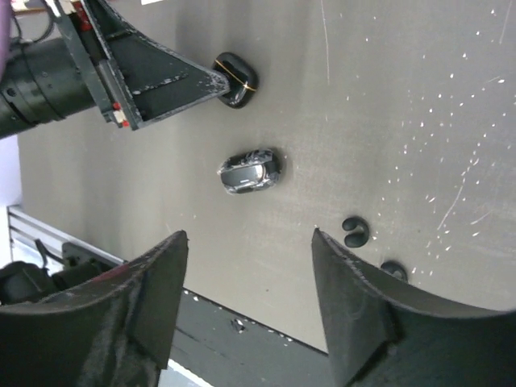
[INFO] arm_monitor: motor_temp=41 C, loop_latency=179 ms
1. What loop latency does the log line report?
The log line reports a loop latency of 179 ms.
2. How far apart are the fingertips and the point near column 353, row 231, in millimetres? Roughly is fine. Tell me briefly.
Estimated at 165 mm.
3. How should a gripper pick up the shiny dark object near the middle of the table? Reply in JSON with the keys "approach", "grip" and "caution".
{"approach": "from directly above", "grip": "close the fingers gently across its narrower sides", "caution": "its glossy surface may be slippery, so lift slowly"}
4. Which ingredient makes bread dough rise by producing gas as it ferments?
Yeast
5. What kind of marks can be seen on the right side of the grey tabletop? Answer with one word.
Scratches
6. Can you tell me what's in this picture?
A robot's wrist camera looks down at a grey table with a few small black objects on it, with dark gripper fingers at the bottom and another dark gripper or tool reaching in from the upper left.
